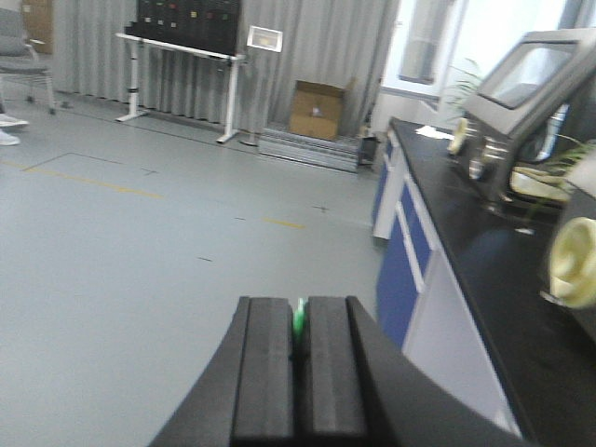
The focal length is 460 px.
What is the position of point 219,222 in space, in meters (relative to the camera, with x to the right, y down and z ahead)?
(-0.478, 0.084, 2.784)

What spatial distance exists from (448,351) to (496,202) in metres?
0.477

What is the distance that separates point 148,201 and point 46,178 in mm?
680

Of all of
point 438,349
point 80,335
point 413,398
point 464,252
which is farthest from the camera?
point 80,335

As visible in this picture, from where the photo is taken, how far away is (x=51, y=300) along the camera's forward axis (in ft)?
5.945

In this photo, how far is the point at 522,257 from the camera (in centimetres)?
109.0

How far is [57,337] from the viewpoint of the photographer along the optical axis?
64.05 inches

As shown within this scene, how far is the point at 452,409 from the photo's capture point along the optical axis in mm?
73

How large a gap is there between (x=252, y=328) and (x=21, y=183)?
3146mm

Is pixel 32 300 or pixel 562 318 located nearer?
pixel 562 318

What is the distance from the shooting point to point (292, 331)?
0.108 metres

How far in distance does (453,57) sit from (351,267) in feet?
4.803

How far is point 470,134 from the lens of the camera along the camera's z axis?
1.755 metres

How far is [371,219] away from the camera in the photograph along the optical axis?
3.326m

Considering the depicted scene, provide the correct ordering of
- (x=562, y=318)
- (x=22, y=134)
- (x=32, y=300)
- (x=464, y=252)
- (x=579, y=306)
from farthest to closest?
(x=22, y=134) > (x=32, y=300) > (x=464, y=252) > (x=562, y=318) > (x=579, y=306)

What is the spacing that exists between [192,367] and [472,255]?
40.95 inches

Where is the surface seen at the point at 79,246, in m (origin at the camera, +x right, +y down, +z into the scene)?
(-1.053, 0.184, 2.232)

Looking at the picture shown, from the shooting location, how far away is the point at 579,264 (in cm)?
76.4

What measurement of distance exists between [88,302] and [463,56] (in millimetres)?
2484

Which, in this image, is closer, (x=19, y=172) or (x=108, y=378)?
(x=108, y=378)

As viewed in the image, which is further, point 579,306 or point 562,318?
point 562,318

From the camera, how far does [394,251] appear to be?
6.225 feet

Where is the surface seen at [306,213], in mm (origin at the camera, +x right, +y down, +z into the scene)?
(60, 38, 3189)
